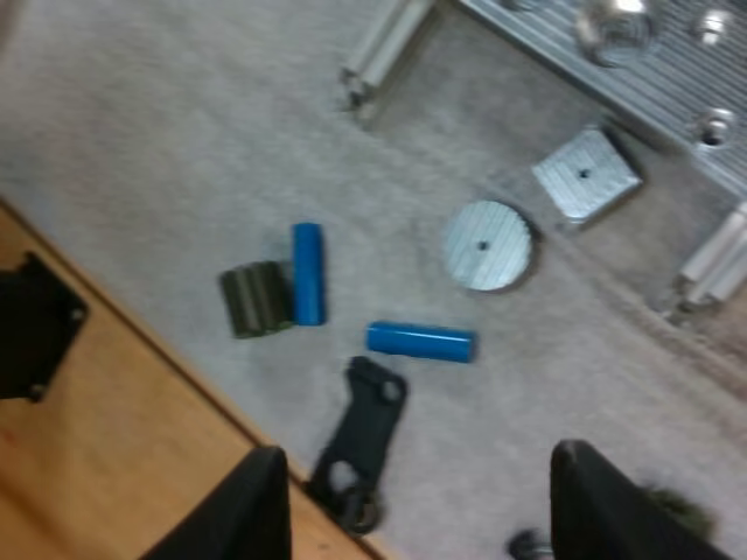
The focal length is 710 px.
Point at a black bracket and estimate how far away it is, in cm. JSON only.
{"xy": [343, 483], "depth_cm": 44.1}
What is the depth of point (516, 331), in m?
0.405
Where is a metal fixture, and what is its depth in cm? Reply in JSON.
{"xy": [488, 239], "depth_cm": 38.5}
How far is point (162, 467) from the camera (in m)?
0.500
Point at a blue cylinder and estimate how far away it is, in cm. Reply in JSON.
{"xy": [416, 341], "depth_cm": 41.4}
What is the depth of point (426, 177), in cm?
42.9
